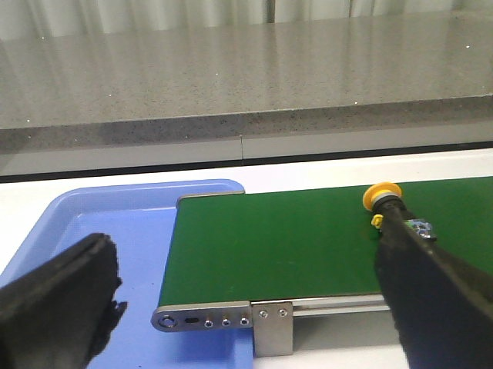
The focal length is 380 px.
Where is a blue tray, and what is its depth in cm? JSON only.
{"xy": [135, 213], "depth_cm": 52.5}
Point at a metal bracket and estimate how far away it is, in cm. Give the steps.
Pixel: (273, 317)
Edge pixels: (253, 330), (292, 328)
Size in pixels = √((292 − 253)² + (330 − 328)²) = 39 px
True size ≈ 3.3 cm
Distance from the camera = focal length × true size ÷ size in pixels = 380 × 3.3 ÷ 39 = 32.2 cm
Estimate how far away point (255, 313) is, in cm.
31.2
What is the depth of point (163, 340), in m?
0.361
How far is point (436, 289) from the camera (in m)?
0.084
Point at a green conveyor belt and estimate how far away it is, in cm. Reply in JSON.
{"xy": [293, 244], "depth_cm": 36.3}
